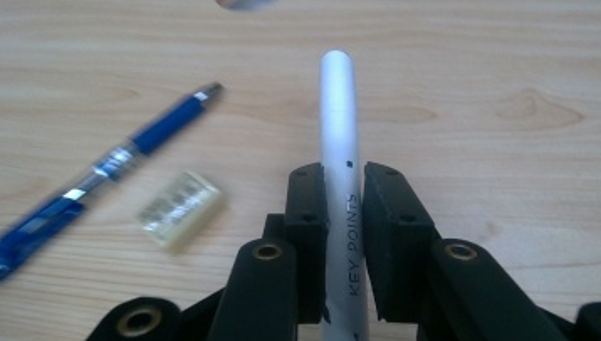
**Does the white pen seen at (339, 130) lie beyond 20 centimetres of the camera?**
nope

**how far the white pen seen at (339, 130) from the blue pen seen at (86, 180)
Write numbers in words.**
twelve centimetres

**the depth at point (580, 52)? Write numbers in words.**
nineteen centimetres

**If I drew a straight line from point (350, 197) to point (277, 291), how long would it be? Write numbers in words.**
four centimetres

